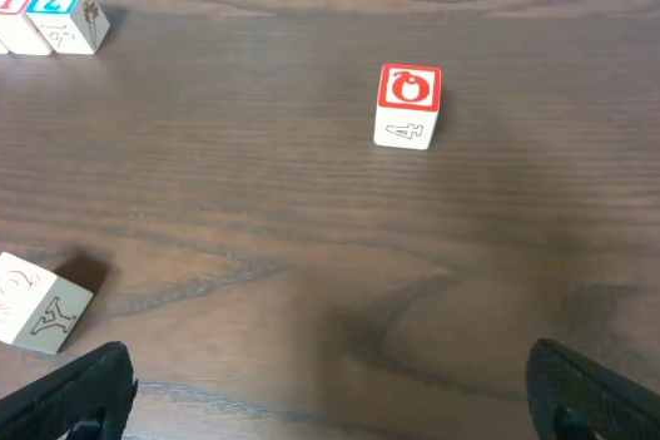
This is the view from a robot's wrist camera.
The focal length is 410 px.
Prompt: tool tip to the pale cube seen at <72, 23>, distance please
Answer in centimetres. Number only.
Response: 27.1

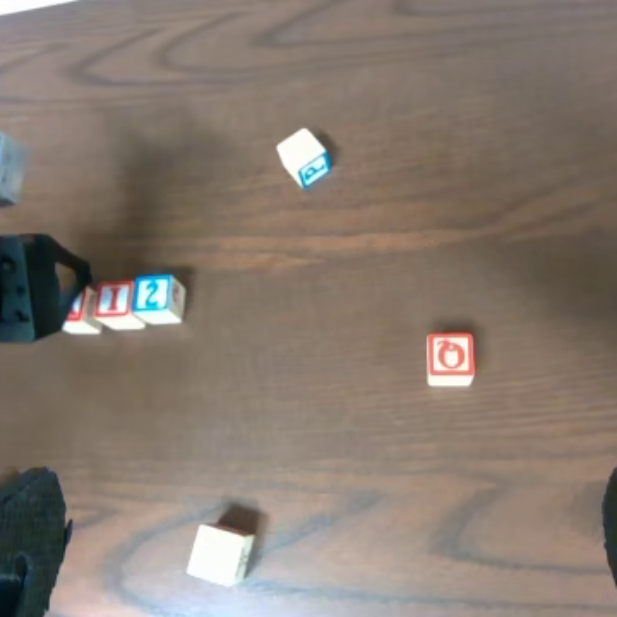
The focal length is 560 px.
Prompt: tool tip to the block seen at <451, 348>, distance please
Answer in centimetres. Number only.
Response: 29.5

